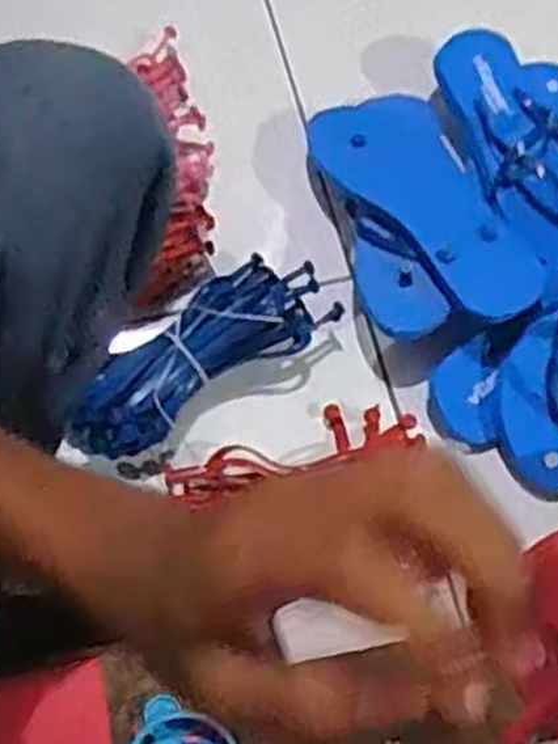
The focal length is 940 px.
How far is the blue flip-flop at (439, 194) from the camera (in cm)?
77.8
